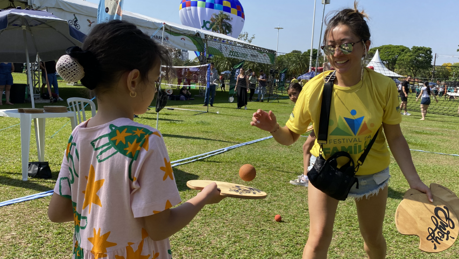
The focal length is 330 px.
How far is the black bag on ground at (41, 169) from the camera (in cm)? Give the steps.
Edges: (28, 170), (51, 170)
True span ≈ 34.3 cm
Span in the image = 51 - 28 = 23 px
Depth = focal length * true span / span in the image = 330 * 34.3 / 23 = 492.1 cm
